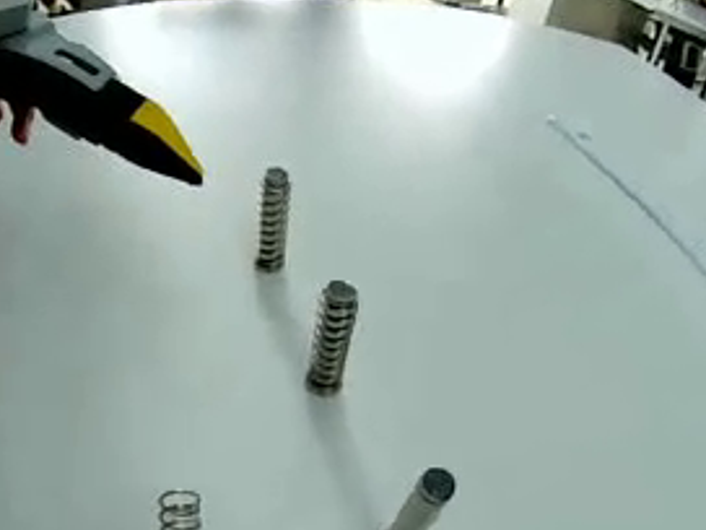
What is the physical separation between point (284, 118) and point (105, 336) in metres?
0.263

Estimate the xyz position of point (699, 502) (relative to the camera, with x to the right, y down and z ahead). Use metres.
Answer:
(0.186, 0.113, 0.227)

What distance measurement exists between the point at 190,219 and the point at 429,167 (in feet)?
0.618

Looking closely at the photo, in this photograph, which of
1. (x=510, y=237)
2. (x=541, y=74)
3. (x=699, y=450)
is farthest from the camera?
(x=541, y=74)

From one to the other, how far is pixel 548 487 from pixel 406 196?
0.220 meters

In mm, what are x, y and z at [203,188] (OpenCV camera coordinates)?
(-97, -52, 352)

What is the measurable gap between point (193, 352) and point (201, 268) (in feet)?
0.197

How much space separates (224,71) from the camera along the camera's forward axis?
1.689 ft

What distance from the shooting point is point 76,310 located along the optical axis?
255mm

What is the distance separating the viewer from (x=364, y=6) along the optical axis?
0.806 m

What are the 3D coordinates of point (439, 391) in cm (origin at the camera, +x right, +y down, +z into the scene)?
(4.2, 5.9, 25.5)

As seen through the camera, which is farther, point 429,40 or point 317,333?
point 429,40

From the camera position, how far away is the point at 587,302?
1.080ft

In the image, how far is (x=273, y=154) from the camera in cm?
39.7

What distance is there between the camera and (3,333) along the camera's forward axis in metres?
0.235

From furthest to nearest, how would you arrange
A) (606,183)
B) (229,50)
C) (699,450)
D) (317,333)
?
(229,50)
(606,183)
(699,450)
(317,333)

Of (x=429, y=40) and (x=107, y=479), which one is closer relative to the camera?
(x=107, y=479)

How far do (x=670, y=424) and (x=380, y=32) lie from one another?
599 millimetres

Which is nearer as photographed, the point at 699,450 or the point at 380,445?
the point at 380,445

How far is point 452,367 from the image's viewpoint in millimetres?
268

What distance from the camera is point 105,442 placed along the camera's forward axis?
0.203 meters

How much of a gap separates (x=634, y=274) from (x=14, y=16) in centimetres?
41.2

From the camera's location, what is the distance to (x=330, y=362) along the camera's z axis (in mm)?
231
